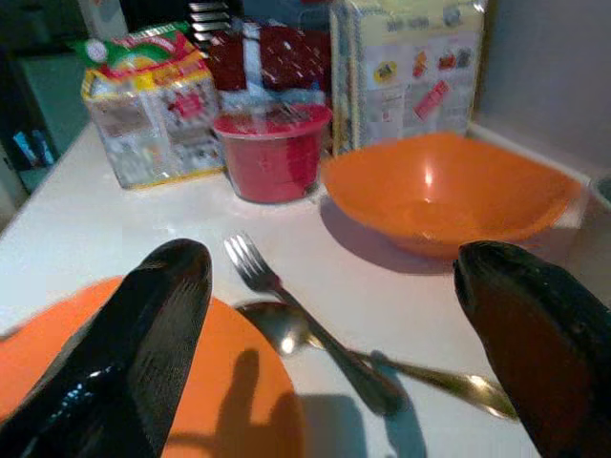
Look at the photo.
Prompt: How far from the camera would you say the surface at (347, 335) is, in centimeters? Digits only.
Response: 26.3

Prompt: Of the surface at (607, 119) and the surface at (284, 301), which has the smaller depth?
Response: surface at (284, 301)

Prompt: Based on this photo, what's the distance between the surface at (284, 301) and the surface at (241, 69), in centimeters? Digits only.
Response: 29.9

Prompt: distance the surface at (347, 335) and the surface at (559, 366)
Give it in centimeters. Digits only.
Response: 20.4

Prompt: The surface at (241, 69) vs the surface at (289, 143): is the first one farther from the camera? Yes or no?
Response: yes

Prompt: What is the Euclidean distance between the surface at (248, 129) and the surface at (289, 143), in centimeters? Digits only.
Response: 4.6

